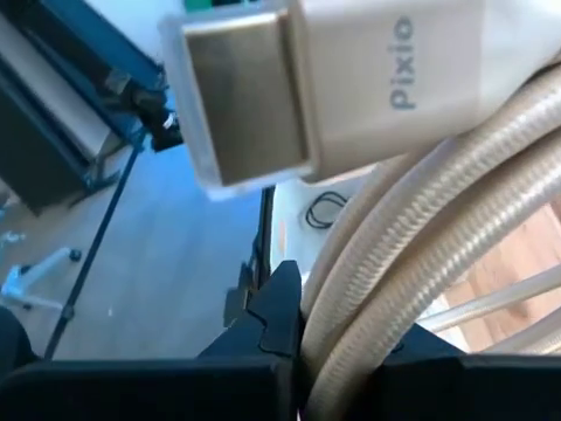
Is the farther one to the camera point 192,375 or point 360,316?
point 360,316

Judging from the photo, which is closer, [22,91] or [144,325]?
[144,325]

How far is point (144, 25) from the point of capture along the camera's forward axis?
10.361ft

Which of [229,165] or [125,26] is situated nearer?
[229,165]

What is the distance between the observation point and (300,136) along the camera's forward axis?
5.3 cm

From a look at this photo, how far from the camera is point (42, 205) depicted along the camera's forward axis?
2.70 m

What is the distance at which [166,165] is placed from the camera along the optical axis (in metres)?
2.48

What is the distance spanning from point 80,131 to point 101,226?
84.9 cm

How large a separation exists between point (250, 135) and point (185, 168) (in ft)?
7.86

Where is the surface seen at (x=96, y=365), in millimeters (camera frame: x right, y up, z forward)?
(-17, -15, 35)

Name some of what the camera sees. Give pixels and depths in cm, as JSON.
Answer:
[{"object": "beige coil", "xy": [364, 316], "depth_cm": 6.0}]

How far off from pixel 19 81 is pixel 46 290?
132.4 centimetres

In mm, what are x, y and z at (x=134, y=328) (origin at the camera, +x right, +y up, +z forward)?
(-648, -523, 1667)

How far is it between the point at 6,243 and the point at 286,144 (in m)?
2.17

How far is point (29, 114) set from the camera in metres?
2.29

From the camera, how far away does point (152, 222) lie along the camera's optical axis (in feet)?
6.97

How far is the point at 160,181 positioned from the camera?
2380mm

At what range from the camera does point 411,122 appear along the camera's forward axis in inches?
2.12
